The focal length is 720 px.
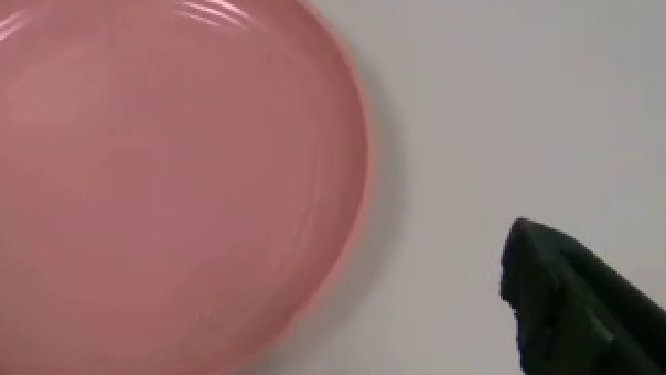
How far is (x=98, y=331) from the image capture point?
8.75 inches

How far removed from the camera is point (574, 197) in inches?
10.16

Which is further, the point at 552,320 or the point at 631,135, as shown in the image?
the point at 631,135

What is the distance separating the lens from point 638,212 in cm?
25.7

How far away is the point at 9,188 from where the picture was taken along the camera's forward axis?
24.5 centimetres

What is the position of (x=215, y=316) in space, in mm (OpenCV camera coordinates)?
(-38, 42, 228)

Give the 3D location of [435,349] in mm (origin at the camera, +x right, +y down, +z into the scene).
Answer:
(31, 51, 231)

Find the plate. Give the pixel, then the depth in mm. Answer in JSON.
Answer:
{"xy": [117, 170], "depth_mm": 252}

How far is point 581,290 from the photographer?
0.109m

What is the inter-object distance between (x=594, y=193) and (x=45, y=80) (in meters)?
0.199

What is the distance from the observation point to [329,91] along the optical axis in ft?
0.829

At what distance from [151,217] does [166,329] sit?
1.67 inches

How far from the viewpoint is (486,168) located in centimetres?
26.2

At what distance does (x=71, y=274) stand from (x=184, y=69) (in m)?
0.088

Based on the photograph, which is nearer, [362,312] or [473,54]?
[362,312]

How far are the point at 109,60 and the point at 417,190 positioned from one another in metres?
0.124

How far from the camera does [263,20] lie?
0.880 ft

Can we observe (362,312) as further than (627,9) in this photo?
No
